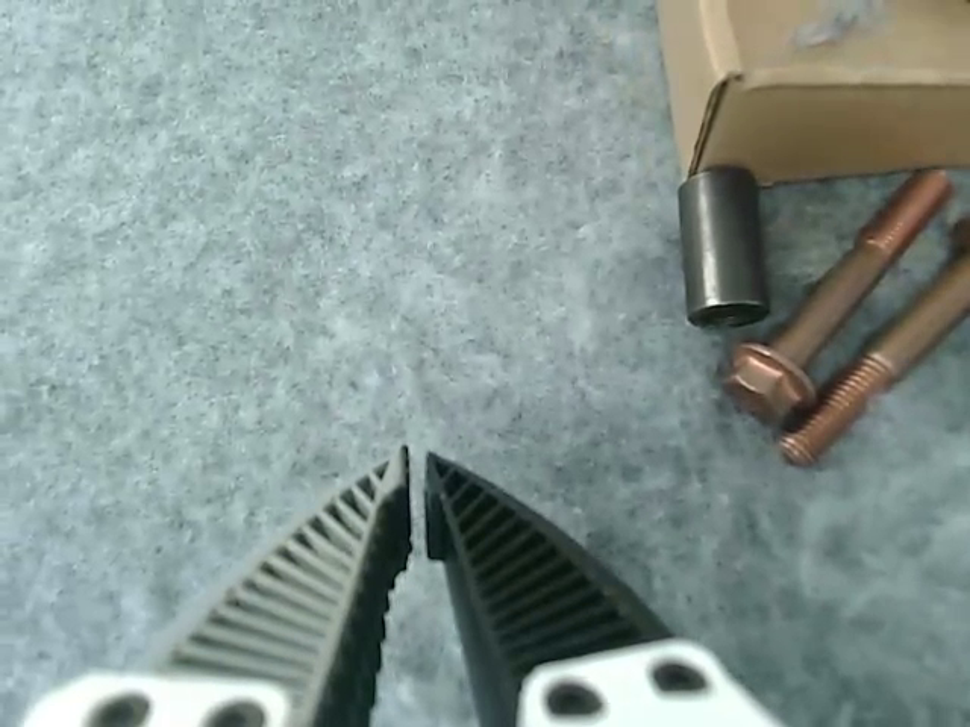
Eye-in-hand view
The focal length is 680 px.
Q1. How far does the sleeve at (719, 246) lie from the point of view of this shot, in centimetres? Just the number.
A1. 15.4

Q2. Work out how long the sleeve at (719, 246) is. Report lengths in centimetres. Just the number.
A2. 3.7

